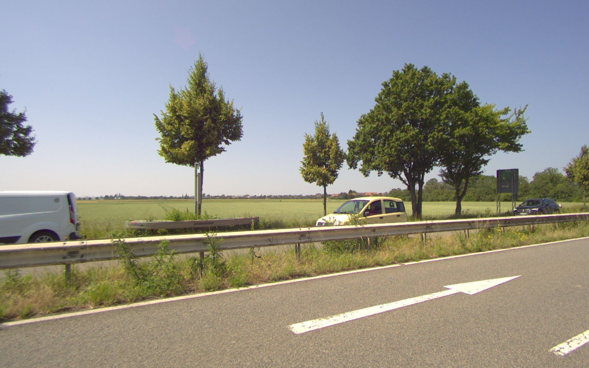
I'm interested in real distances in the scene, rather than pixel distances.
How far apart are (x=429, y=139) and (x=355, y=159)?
26.2 feet

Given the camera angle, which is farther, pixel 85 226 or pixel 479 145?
pixel 479 145

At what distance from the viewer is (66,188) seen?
997cm

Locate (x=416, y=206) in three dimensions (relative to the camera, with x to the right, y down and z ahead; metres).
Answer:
(4.55, 0.80, 12.22)

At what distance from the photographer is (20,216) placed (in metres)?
8.94

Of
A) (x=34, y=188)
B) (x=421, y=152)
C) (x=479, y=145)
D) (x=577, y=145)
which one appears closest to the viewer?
(x=34, y=188)

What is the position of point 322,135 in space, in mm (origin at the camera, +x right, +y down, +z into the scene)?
(2230, -3716, 26149)

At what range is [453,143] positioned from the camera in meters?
26.2

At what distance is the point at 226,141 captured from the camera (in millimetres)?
21728

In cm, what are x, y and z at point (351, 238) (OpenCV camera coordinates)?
(142, 130, 811)

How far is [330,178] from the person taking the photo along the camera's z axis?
78.8 feet

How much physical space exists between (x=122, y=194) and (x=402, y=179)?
25.8 meters

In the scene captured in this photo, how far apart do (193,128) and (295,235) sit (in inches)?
588

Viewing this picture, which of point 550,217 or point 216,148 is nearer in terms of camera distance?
point 550,217

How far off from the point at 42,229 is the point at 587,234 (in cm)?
1751

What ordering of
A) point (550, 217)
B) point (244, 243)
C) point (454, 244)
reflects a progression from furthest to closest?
1. point (550, 217)
2. point (454, 244)
3. point (244, 243)

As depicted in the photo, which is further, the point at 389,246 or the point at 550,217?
the point at 550,217

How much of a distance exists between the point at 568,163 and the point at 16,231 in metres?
67.2

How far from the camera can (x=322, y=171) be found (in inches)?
945

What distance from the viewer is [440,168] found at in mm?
33369

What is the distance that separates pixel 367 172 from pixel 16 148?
80.3ft

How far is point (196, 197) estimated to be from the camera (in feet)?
50.9

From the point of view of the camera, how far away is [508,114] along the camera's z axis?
97.0 feet
